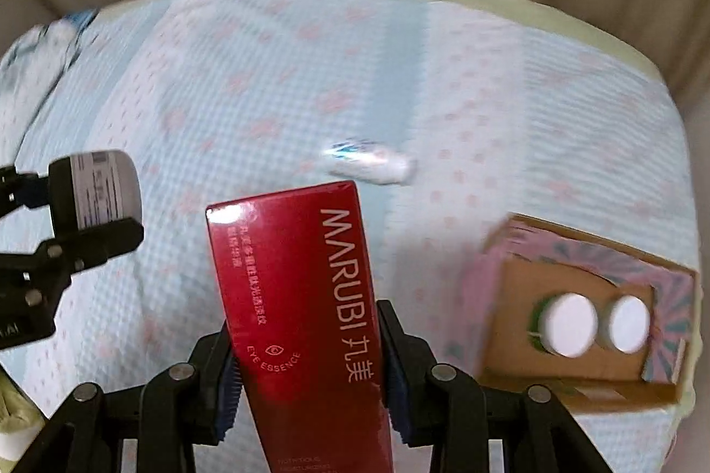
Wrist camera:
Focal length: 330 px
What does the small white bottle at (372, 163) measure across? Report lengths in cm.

Approx. 5.1 cm.

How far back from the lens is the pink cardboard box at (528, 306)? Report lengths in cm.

Approx. 31.3 cm.

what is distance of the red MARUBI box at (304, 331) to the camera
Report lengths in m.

Approx. 0.088 m.

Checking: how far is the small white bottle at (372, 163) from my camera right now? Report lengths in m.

Approx. 0.395 m.

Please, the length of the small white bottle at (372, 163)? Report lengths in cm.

Approx. 12.1 cm.

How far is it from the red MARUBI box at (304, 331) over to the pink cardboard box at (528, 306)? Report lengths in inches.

Approx. 13.6 in.

